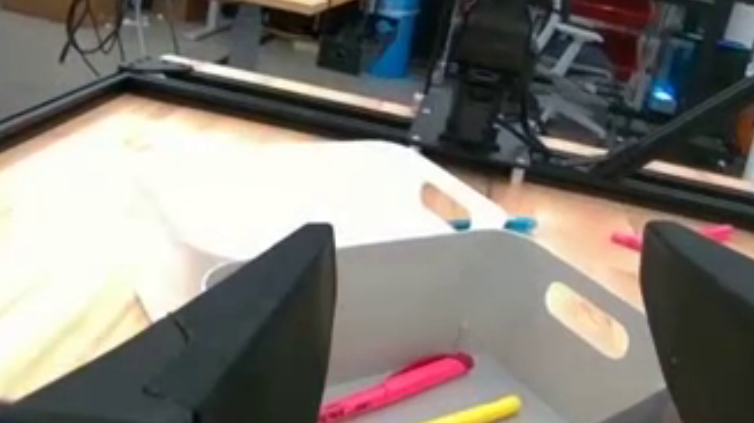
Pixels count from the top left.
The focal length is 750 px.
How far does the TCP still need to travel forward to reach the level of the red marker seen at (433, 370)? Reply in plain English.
Depth-wise, along the approach, the red marker seen at (433, 370) lies in front of the fingers by 24.0 centimeters.
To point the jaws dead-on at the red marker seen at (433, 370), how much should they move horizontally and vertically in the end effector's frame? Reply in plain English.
To center the red marker seen at (433, 370) on the tool axis, the gripper moves 0.8 centimeters left and 20.4 centimeters down.
